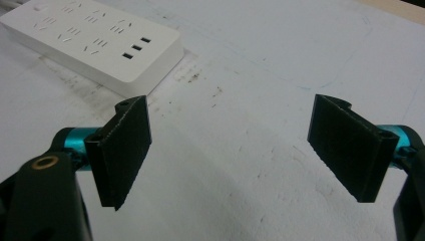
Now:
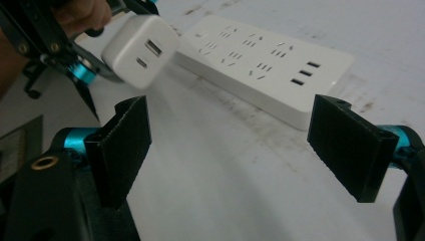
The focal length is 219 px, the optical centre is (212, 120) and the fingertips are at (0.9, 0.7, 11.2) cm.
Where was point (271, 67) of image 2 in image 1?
[106, 43]
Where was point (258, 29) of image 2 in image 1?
[103, 6]
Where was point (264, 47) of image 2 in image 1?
[105, 23]
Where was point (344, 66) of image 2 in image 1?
[170, 41]
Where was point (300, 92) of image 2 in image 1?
[128, 65]
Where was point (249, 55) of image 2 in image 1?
[88, 31]
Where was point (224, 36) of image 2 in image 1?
[66, 11]
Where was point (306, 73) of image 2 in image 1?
[137, 48]
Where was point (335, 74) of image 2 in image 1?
[161, 48]
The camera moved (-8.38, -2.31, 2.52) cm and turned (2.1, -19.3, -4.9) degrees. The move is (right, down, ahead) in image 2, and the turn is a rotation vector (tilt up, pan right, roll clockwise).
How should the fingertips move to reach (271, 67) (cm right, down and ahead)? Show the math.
Match in image 1: (106, 43)
Lens distortion: small
Corrected for the turn = (106, 43) rotated by (-2.1, 19.3, 4.9) degrees = (193, 53)
Disparity in x = 193 - 271 = -78 px
Pixels from centre = 193 - 212 = -19 px
Depth = (focal length * move right - pixels from centre * move ahead) / disparity = (219 * (-8.38) - (-19) * 2.52) / (-78) = (-1835.22 - (-47.88)) / (-78) = -1787.34 / (-78) = 22.9 cm
Right of the camera = (x - centre x) * depth / focal length = (271 - 212) * 22.9 / 219 = 6.2 cm
Down from the camera = (y - centre y) * depth / focal length = (67 - 120) * 22.9 / 219 = -5.5 cm
Offset = (right, down, depth) - fingertips = (6.2, -5.5, 22.9) - (0.9, 0.7, 11.2) = (5.3, -6.2, 11.7) cm
Would closing now pinch that exact spot? no
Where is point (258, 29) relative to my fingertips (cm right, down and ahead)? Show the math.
Match in image 1: (103, 6)
Lens distortion: small
Corrected for the turn = (103, 6) rotated by (-2.1, 19.3, 4.9) degrees = (194, 21)
Disparity in x = 194 - 258 = -64 px
Pixels from centre = 194 - 212 = -18 px
Depth = (focal length * move right - pixels from centre * move ahead) / disparity = (219 * (-8.38) - (-18) * 2.52) / (-64) = (-1835.22 - (-45.36)) / (-64) = -1789.86 / (-64) = 28.0 cm
Right of the camera = (x - centre x) * depth / focal length = (258 - 212) * 28.0 / 219 = 5.9 cm
Down from the camera = (y - centre y) * depth / focal length = (29 - 120) * 28.0 / 219 = -11.6 cm
Offset = (right, down, depth) - fingertips = (5.9, -11.6, 28.0) - (0.9, 0.7, 11.2) = (5.0, -12.3, 16.8) cm
Would closing now pinch that exact spot? no
